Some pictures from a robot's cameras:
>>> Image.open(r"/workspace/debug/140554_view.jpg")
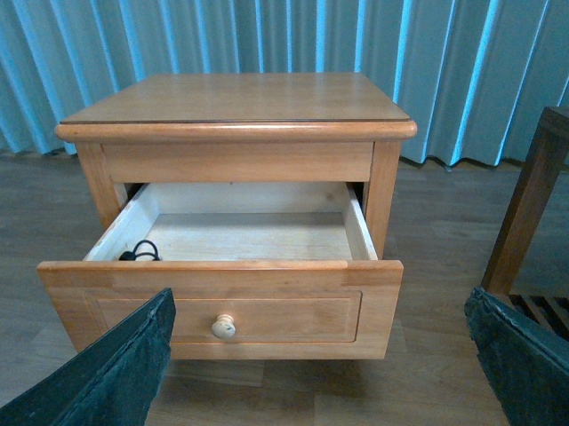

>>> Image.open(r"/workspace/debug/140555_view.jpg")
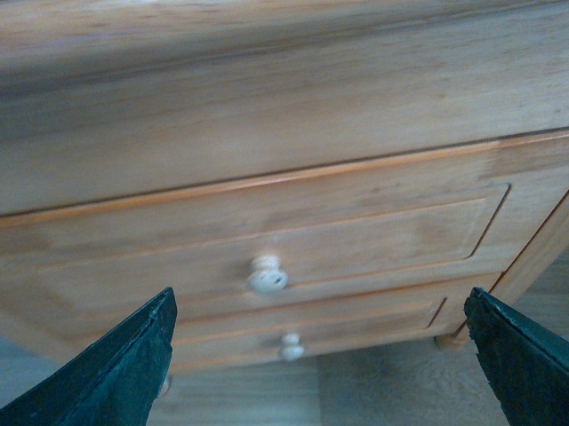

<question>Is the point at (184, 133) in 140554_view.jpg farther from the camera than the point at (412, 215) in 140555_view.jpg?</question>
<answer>yes</answer>
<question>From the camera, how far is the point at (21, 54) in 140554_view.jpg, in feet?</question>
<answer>4.8 ft</answer>
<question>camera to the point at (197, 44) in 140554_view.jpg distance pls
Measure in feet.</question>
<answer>4.4 ft</answer>
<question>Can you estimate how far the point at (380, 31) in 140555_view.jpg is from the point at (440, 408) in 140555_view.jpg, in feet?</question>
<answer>1.6 ft</answer>
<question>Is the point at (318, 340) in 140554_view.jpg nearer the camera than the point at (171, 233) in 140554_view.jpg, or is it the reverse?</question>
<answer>the point at (318, 340) in 140554_view.jpg</answer>
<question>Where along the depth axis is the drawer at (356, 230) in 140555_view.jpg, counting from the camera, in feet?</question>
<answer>0.7 ft</answer>
